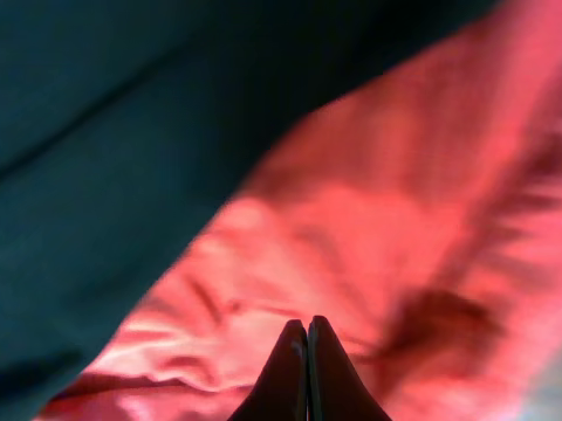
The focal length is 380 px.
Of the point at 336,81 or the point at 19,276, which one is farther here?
the point at 19,276

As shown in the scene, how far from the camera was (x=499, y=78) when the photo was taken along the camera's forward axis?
5.13 inches

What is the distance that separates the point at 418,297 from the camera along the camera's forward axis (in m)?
0.157

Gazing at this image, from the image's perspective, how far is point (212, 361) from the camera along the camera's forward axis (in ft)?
0.565

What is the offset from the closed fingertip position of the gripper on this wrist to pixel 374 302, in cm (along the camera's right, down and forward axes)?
(3.4, 0.5, 6.6)

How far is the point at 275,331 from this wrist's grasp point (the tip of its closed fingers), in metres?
0.074

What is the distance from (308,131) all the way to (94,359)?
148mm

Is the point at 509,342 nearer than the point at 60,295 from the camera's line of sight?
Yes

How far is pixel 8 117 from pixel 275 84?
110 mm

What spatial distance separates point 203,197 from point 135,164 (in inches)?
1.18

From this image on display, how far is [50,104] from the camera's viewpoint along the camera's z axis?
0.155 meters

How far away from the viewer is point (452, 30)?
0.421ft

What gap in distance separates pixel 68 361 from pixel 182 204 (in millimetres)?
102

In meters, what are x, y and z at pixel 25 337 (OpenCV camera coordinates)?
(-0.121, 0.061, 0.188)

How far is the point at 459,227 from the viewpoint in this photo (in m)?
0.147

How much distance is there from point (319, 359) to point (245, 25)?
0.388 feet

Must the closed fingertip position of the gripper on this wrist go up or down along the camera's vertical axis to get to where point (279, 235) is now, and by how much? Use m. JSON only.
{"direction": "up", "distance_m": 0.024}

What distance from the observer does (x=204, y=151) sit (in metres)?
0.153

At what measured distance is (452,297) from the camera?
0.501 feet

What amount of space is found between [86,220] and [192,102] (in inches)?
2.79

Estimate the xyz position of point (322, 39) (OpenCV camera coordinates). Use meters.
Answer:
(0.015, -0.062, 0.137)

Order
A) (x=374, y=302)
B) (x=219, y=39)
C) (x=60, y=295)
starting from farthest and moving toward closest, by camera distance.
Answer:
(x=60, y=295)
(x=374, y=302)
(x=219, y=39)

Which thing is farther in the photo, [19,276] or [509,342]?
[19,276]

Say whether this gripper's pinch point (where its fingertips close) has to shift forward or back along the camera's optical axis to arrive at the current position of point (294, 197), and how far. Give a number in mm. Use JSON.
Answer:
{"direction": "forward", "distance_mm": 59}

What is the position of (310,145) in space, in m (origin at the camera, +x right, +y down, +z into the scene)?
(0.012, -0.026, 0.149)

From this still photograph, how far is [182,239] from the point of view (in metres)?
0.165

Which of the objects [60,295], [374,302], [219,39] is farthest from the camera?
[60,295]
